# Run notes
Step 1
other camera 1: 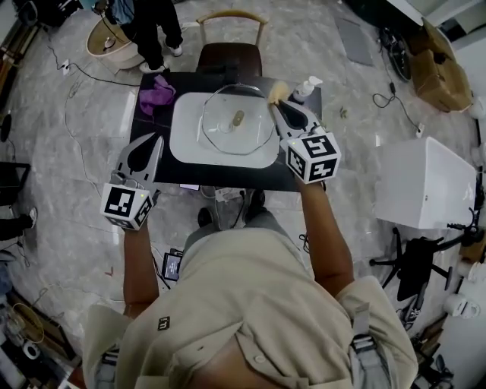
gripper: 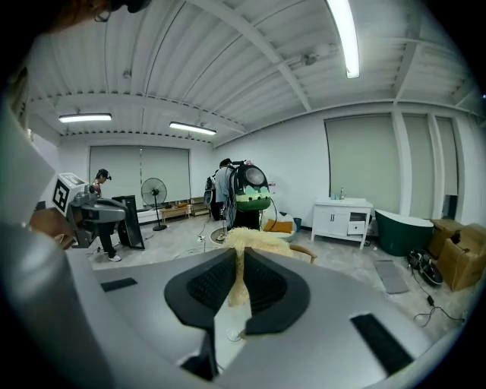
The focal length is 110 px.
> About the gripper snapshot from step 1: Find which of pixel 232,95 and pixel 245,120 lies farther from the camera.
pixel 245,120
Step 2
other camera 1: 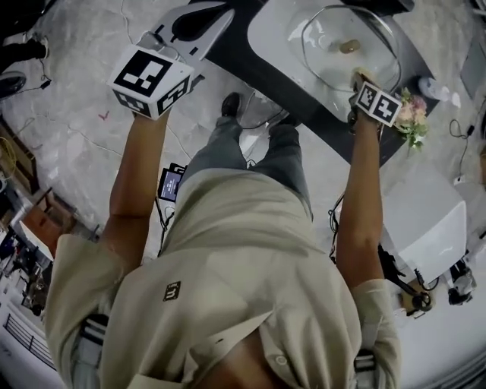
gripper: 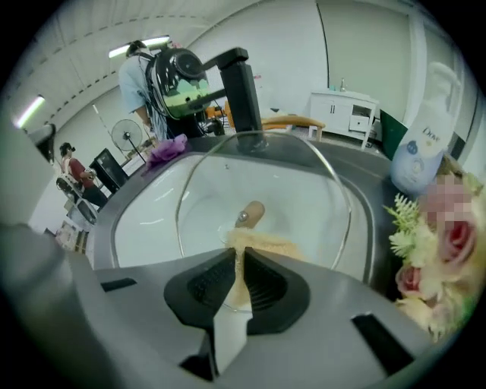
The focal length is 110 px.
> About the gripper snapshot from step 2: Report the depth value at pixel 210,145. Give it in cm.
30
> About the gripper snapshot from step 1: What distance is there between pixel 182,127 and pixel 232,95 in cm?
129
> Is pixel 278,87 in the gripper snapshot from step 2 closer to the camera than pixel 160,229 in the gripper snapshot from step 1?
Yes.
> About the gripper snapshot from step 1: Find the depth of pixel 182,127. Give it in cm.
225
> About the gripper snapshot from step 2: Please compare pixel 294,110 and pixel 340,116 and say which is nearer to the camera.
pixel 340,116
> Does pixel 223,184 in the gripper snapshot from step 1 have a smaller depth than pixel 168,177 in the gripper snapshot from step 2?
No.
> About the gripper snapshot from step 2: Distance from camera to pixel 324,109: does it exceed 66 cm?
Yes.
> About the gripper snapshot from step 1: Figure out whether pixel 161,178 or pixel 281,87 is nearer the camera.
pixel 281,87
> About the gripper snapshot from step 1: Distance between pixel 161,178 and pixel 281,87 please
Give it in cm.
435
